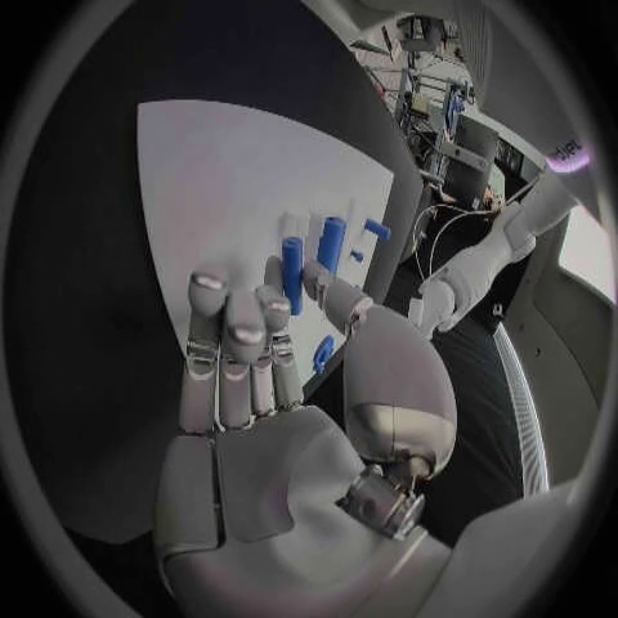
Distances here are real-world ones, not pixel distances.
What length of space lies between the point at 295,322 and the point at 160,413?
0.671 ft

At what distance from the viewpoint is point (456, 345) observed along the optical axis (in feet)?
4.509

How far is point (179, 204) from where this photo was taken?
0.293 ft

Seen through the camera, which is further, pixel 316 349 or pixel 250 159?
pixel 316 349

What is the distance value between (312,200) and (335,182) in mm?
42

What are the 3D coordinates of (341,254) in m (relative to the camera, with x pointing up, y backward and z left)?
(0.068, -0.265, -0.056)

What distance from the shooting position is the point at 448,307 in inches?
12.12

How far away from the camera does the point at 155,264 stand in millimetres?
95

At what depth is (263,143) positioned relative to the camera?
0.364ft

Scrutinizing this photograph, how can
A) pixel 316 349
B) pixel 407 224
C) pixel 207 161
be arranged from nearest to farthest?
pixel 207 161 → pixel 316 349 → pixel 407 224

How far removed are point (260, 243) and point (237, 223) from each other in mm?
30

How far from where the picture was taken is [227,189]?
0.110 metres

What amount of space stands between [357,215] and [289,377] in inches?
9.04

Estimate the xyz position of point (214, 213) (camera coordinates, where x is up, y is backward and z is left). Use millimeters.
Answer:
(57, -111, 68)

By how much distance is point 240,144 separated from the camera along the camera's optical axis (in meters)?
0.100

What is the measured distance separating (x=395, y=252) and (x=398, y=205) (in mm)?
210

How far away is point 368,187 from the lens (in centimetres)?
24.7

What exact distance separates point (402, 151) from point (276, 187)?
13.26 inches

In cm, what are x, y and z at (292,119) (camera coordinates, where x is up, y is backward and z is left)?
(13.2, -11.6, 1.2)

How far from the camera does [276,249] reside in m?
0.170

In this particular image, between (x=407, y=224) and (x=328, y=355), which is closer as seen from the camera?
(x=328, y=355)

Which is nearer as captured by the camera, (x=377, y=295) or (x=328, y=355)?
(x=328, y=355)

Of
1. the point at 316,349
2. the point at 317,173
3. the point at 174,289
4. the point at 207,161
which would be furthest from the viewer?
the point at 316,349
